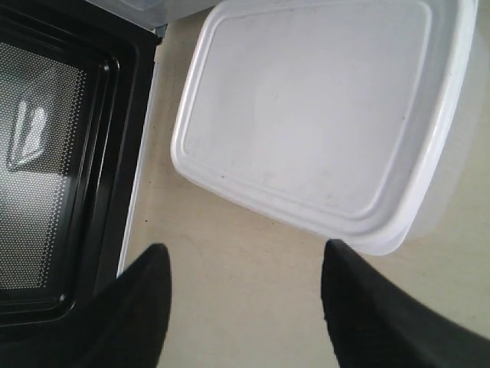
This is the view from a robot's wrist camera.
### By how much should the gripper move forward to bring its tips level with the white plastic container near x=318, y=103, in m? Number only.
0.109

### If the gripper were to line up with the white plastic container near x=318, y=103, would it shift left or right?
right

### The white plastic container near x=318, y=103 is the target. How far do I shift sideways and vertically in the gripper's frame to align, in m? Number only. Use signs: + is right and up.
(0.044, 0.032)

